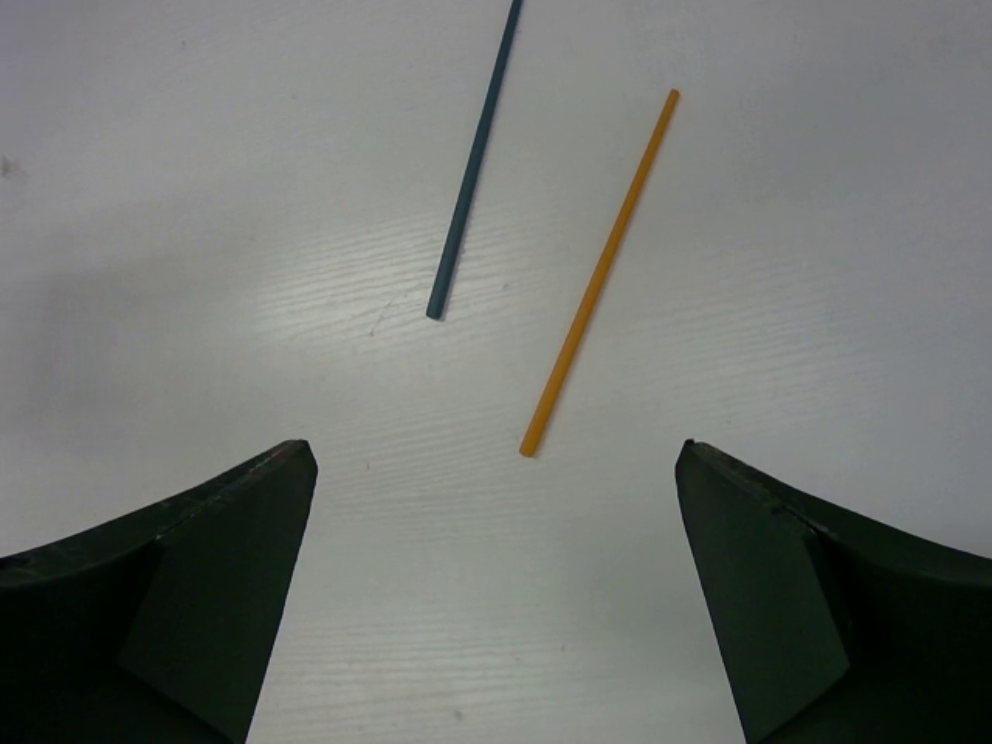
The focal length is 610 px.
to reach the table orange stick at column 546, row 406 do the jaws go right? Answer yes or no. Yes.
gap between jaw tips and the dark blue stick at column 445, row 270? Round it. About 0.17 meters.
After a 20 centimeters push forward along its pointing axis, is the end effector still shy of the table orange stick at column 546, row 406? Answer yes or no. No.
